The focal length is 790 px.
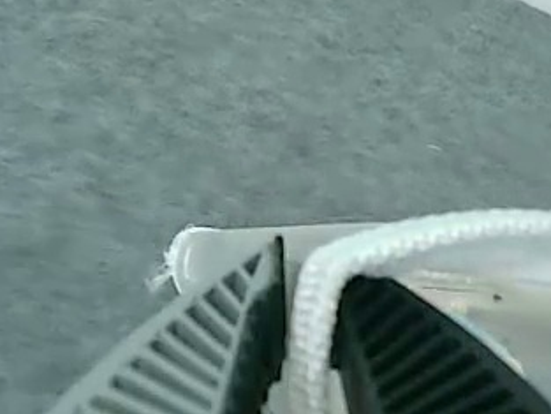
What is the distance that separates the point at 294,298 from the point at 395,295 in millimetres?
17

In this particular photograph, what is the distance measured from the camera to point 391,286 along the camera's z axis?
121 millimetres

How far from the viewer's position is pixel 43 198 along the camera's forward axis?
0.33 metres

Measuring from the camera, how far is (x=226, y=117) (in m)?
0.36

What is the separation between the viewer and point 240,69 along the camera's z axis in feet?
1.24

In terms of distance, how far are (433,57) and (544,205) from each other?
95 mm

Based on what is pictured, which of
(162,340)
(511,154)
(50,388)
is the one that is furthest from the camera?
(511,154)

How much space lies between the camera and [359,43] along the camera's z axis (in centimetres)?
39.6

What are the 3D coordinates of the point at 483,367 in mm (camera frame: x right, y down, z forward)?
(26, 20, 99)

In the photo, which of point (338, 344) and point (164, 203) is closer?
point (338, 344)

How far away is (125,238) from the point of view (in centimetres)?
32.3

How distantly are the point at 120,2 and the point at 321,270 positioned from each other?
306 millimetres

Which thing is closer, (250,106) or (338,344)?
(338,344)

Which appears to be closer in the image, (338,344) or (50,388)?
(338,344)

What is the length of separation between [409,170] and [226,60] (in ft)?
0.34

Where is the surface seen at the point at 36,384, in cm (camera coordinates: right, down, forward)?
(-8.1, 6.0, 28.8)

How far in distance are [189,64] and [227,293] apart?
0.27 metres

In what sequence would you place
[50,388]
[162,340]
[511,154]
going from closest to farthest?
[162,340], [50,388], [511,154]

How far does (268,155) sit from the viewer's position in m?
0.35

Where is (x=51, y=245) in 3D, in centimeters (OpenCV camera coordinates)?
(-8.4, 1.4, 31.8)

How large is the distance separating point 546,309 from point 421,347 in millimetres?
51

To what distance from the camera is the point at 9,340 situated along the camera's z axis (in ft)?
0.97

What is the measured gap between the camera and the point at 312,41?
0.39 m
